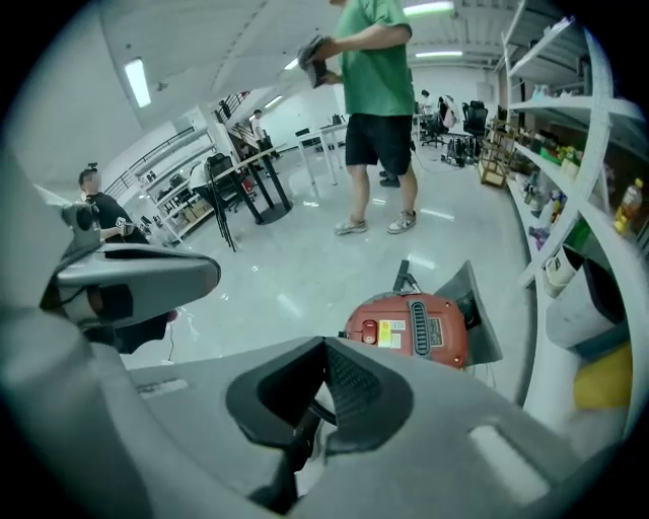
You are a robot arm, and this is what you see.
**How far into the scene is point 425,186, counting from the camera (inches)? Tell me briefly.**
Looks like 58.4 in.

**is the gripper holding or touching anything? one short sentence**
No, the gripper doesn't appear to be holding or touching anything.

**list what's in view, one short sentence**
A red vacuum cleaner, several people, tables, office chairs, and white shelves with bottles and bins are in view.

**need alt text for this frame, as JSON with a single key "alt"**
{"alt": "Fisheye wrist view of a bright workspace with people, tables, shelving and a red machine on a glossy floor"}

**Could you estimate how far the vacuum cleaner at 410,329 is from the camera (inches)? Tell me briefly.**
11.1 in, roughly.

**Is point 377,169 or point 289,277 the nearer one? Tell me briefly.**
Point 289,277.

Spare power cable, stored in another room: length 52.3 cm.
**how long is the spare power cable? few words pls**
52.3 cm

